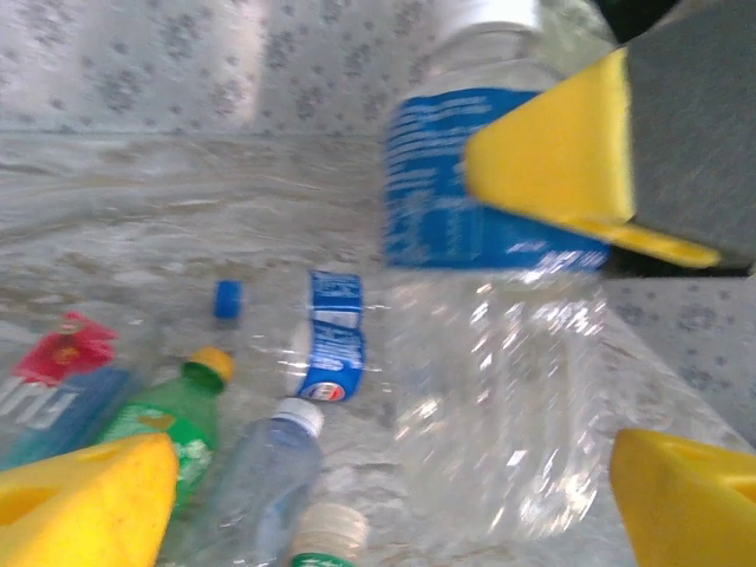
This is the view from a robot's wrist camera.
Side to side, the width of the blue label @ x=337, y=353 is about 0.04 m.
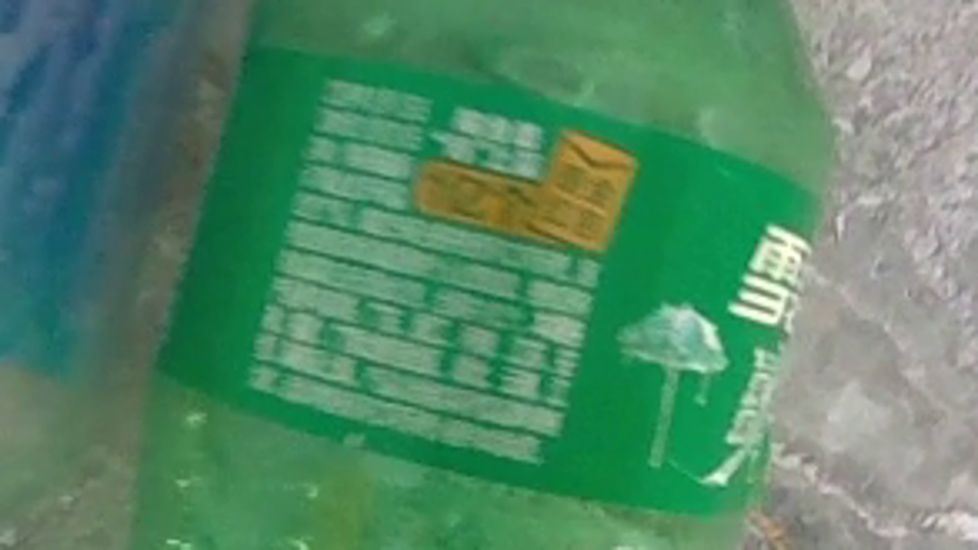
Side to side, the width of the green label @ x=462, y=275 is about 0.03 m.
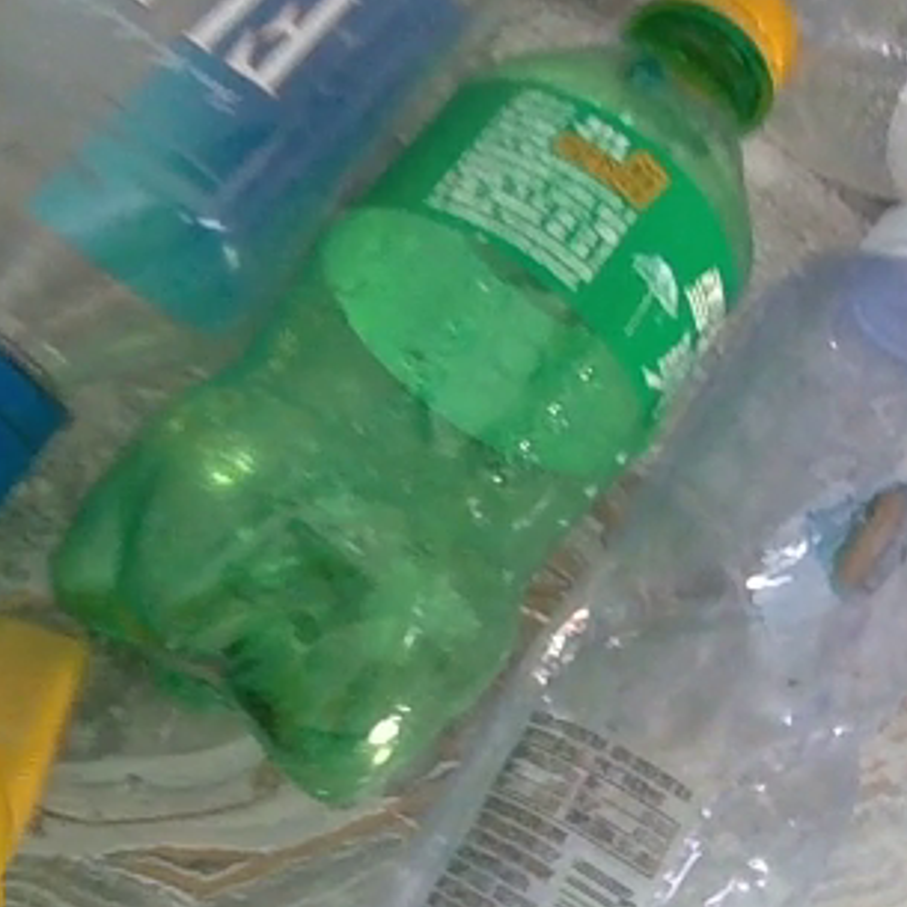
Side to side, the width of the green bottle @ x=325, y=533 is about 0.05 m.
